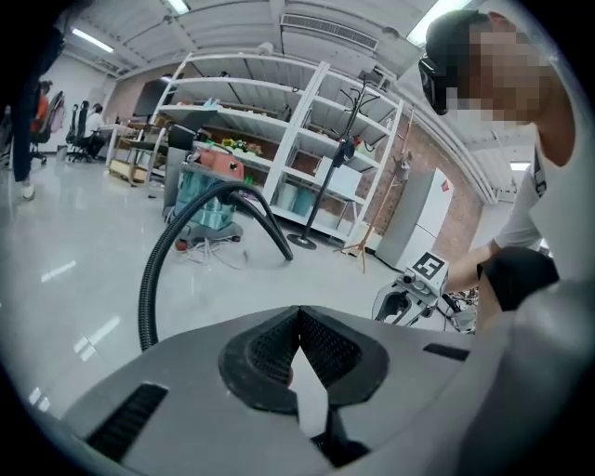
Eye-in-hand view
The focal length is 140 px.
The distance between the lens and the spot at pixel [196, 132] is 0.946 meters.
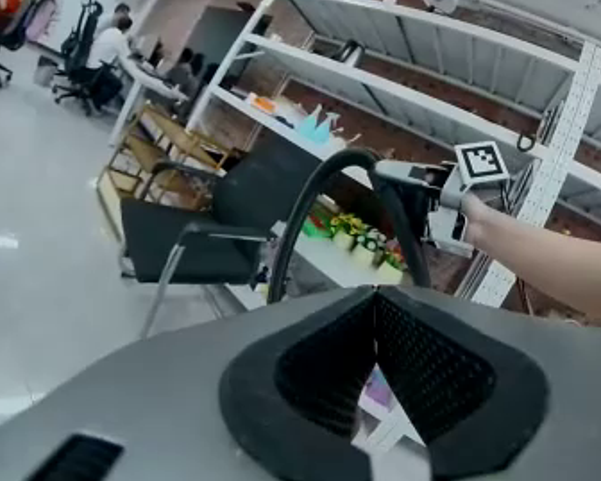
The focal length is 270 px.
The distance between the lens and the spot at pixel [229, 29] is 2.032 meters.
